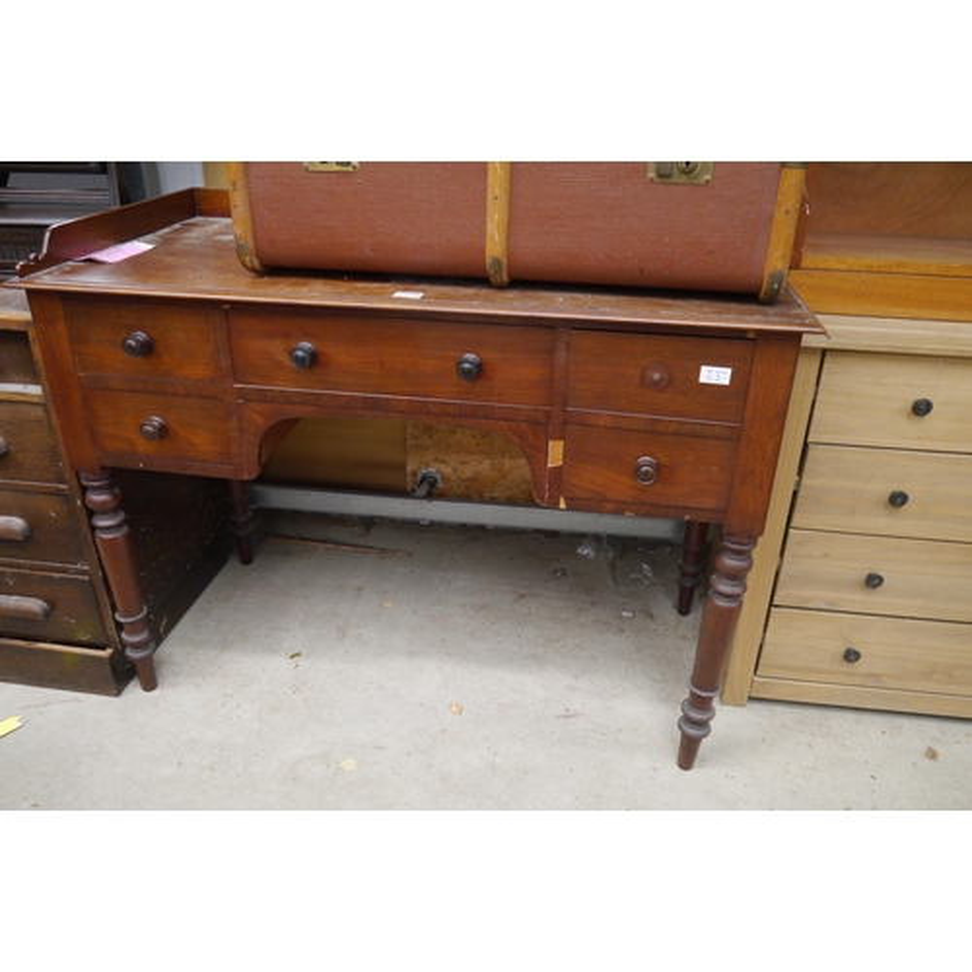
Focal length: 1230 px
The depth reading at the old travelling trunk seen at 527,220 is 1.82 meters.
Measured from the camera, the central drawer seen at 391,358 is 1.85 meters away.
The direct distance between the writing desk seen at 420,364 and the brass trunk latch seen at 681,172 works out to 0.47 meters.
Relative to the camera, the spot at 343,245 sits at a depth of 1.88 meters.
